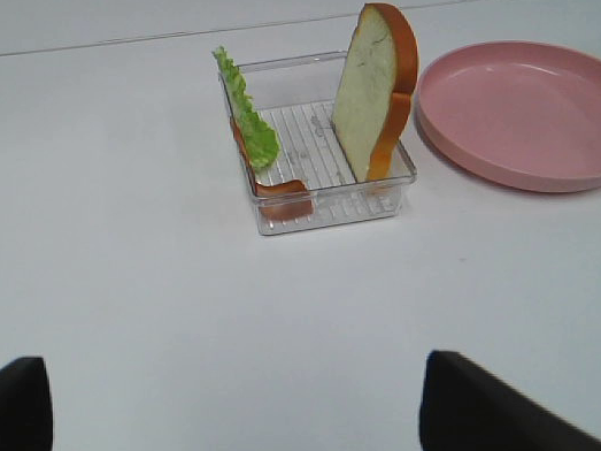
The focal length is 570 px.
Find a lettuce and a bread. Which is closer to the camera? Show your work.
Lettuce: at (261, 137), depth ≈ 53.3 cm
Bread: at (380, 67), depth ≈ 44.6 cm
Comparison: 44.6 < 53.3
Closer to the camera: bread
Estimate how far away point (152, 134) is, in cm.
57.2
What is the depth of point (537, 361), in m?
0.392
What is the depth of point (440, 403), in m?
0.111
